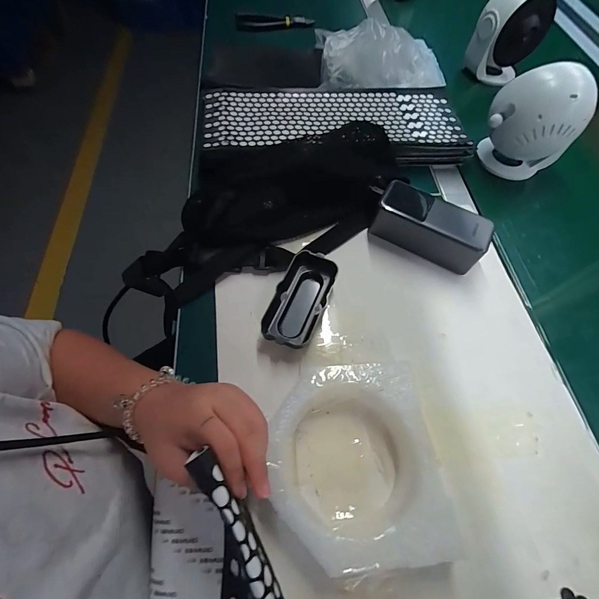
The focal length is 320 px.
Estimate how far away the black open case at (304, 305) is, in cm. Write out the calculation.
Endpoints: (320, 255), (279, 344)
True size: about 10.4 cm
Size in the image = sqrt((320 - 279)^2 + (344 - 255)^2) = 98 px
Depth = focal length * true size / size in the image = 320 * 10.4 / 98 = 34.0 cm
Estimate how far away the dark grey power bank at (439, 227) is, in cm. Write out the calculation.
Endpoints: (378, 205), (486, 252)
True size: about 14.2 cm
Size in the image = sqrt((486 - 378)^2 + (252 - 205)^2) = 118 px
Depth = focal length * true size / size in the image = 320 * 14.2 / 118 = 38.5 cm
